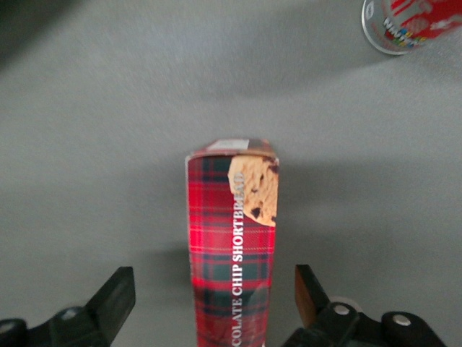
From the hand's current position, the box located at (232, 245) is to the right.
